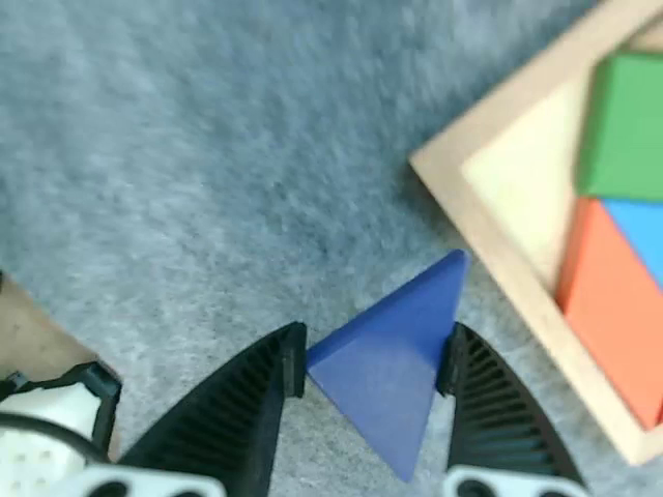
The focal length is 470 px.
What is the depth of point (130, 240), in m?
0.143
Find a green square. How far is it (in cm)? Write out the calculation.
Pixel: (620, 159)
Edges: (620, 53), (620, 197)
Size in the image = 197 − 53 = 144 px
Actual size ≈ 3.7 cm
Distance from the camera = focal length × actual size ÷ size in the image = 470 × 3.7 ÷ 144 = 12.1 cm
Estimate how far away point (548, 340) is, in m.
0.139
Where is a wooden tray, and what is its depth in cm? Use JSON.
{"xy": [495, 170], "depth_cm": 13.3}
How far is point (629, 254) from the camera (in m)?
0.130
